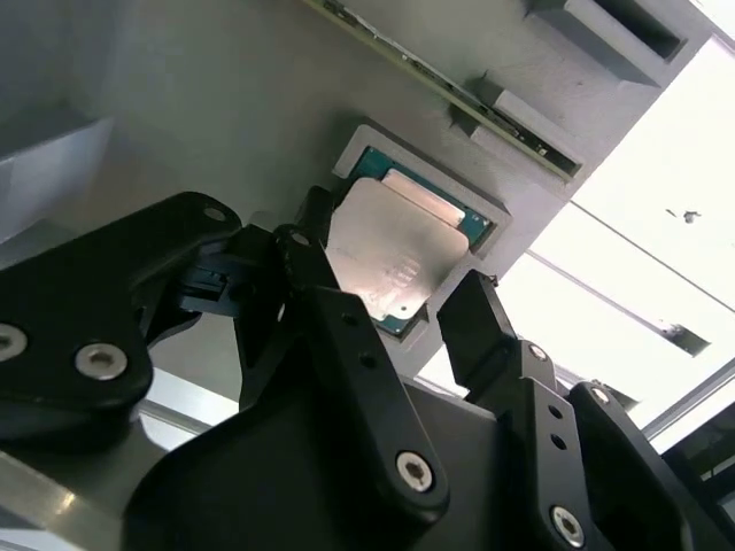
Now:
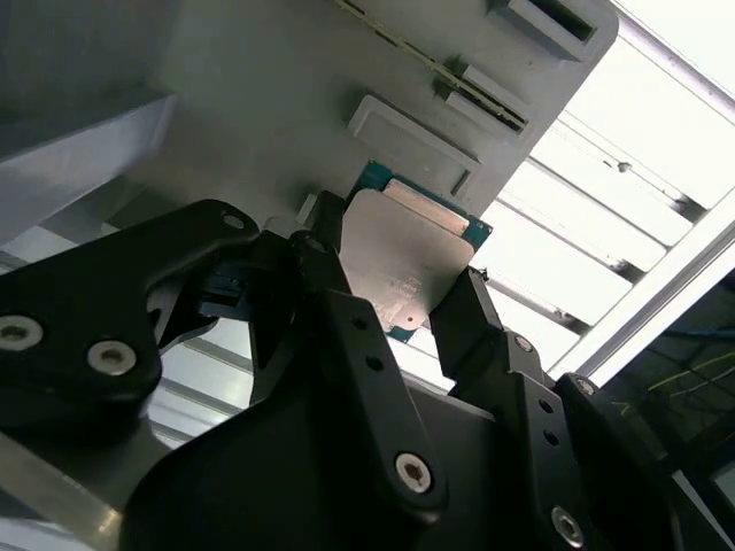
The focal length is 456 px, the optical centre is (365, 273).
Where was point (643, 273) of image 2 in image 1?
[705, 343]
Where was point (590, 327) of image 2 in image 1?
[634, 401]
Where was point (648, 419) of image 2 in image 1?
hidden
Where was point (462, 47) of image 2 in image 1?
[489, 62]
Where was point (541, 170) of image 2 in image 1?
[585, 217]
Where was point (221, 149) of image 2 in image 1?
[174, 189]
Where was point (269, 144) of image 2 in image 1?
[235, 183]
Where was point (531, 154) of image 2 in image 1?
[573, 198]
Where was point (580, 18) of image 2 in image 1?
[663, 25]
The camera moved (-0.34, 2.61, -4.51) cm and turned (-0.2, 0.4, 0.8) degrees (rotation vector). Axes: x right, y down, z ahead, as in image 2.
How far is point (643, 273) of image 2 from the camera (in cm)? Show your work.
Match in image 1: (705, 343)
Lens distortion: small
With the camera's turn undone = (705, 343) rotated by (0.2, -0.4, -0.8) degrees = (701, 336)
Disparity in y = 336 - 273 = 63 px
Pixels from centre = 336 - 273 = 63 px
Depth = (focal length * move down - pixels from centre * move ahead) / disparity = (456 * 2.61 - 63 * (-4.51)) / 63 = (1190.16 - (-284.13)) / 63 = 1474.29 / 63 = 23.4 cm
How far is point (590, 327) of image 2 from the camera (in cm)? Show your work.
Match in image 1: (634, 401)
Lens distortion: small
With the camera's turn undone = (634, 401) rotated by (0.2, -0.4, -0.8) degrees = (631, 395)
Disparity in y = 395 - 327 = 68 px
Pixels from centre = 395 - 273 = 122 px
Depth = (focal length * move down - pixels from centre * move ahead) / disparity = (456 * 2.61 - 122 * (-4.51)) / 68 = (1190.16 - (-550.22)) / 68 = 1740.38 / 68 = 25.6 cm
